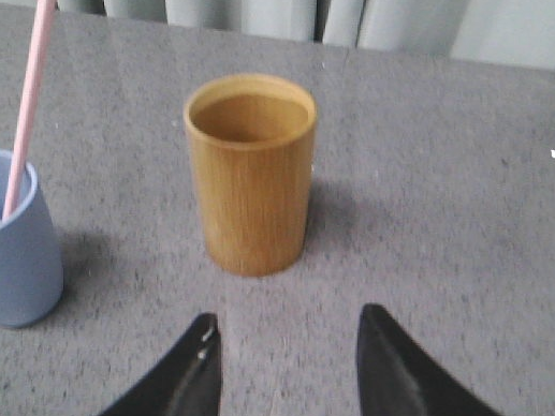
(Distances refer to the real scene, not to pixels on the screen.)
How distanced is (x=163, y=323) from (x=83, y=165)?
18.9cm

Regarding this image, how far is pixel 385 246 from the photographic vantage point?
1.383 feet

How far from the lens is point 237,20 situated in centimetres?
68.5

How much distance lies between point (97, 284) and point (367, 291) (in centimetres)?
19.8

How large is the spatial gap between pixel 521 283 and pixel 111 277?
0.307 meters

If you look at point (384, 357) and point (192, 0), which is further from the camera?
point (192, 0)

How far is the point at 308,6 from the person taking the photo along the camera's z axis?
629 millimetres

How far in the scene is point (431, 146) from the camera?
0.513 metres

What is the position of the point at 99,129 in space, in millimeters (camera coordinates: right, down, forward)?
(-172, -76, 517)

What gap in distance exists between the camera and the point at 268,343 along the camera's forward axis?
35.8 cm

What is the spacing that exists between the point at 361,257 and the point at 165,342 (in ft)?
0.522

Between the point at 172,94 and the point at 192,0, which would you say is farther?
the point at 192,0

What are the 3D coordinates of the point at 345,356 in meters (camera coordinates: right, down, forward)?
(0.045, 0.099, 0.353)

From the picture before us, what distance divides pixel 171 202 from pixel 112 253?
0.222 feet

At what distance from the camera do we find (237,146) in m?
0.302

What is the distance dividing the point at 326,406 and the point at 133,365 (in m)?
0.126

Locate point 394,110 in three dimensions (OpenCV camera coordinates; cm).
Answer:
(12.3, -10.2, 55.2)

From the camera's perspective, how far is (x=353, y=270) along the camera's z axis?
40.3 cm

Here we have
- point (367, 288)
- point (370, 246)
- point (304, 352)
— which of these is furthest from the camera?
point (370, 246)

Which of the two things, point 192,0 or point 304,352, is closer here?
point 304,352

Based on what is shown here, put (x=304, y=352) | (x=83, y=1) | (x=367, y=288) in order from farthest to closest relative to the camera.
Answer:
(x=83, y=1) > (x=367, y=288) > (x=304, y=352)

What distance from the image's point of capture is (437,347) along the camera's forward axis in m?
0.359

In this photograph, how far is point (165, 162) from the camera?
1.595 feet
